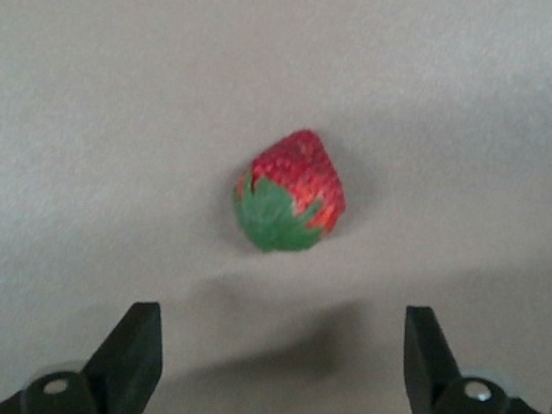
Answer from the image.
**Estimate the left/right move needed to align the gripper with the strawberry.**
Right by 0.2cm

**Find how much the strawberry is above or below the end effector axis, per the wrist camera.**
Up by 4.5cm

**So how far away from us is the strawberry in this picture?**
15.8cm

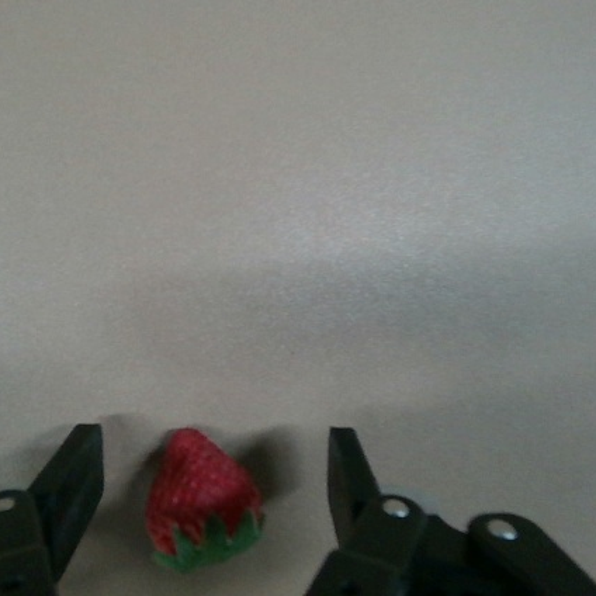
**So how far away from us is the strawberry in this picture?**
13.7cm

